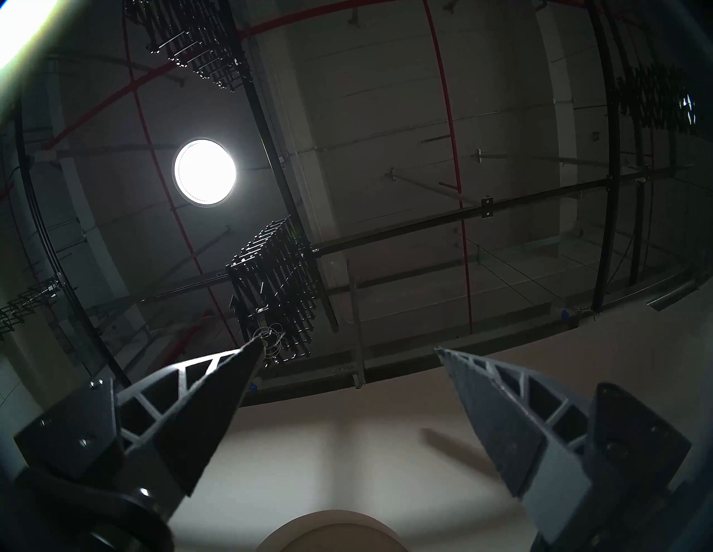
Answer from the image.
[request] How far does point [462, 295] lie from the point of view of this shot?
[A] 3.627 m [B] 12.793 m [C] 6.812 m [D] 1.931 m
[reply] A
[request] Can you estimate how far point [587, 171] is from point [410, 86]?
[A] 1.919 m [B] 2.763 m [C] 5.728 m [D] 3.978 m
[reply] B
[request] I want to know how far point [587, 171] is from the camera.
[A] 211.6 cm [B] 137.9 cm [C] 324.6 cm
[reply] C
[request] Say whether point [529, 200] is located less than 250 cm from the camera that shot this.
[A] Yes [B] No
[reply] A
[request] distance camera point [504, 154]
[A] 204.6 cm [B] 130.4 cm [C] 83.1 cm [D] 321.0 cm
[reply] D
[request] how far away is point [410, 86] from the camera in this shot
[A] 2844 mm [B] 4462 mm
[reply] A
